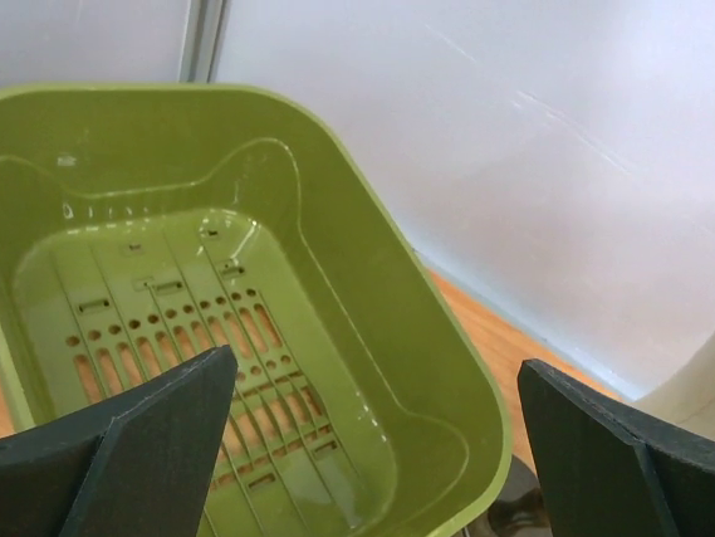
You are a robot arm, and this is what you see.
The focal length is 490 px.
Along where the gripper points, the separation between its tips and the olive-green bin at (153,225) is 28.6 cm.
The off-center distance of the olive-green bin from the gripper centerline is 22.9 cm to the left.
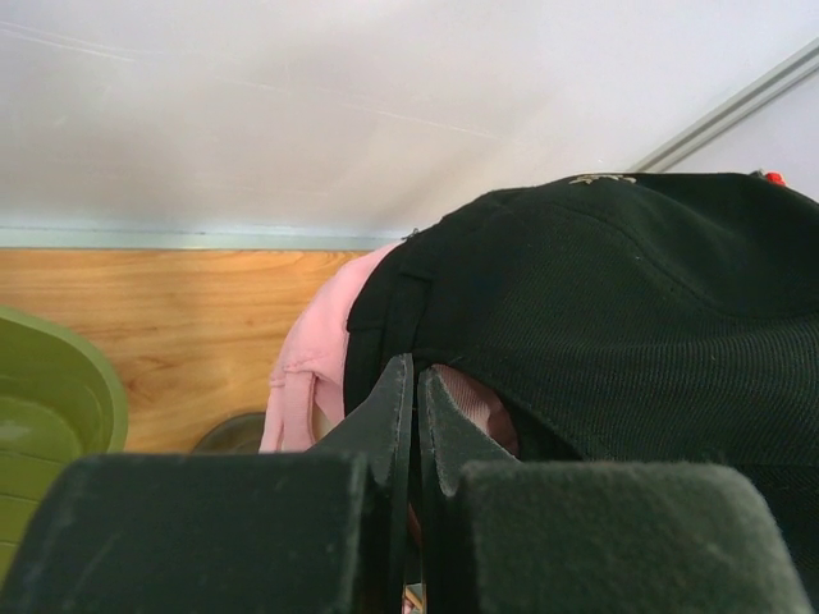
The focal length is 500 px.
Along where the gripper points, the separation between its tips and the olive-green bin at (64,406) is 12.0 cm.
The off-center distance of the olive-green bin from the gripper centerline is 30.2 cm to the left.
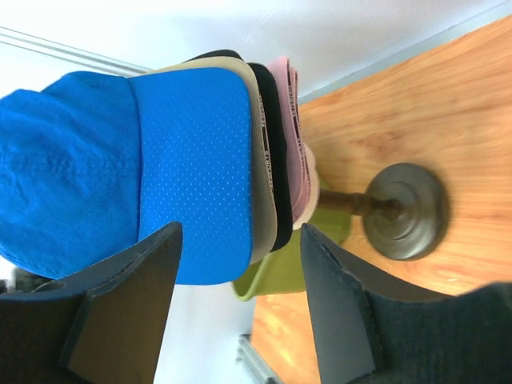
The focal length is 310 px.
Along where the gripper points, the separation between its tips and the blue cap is 6.7 cm.
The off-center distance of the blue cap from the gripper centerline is 8.8 cm to the left.
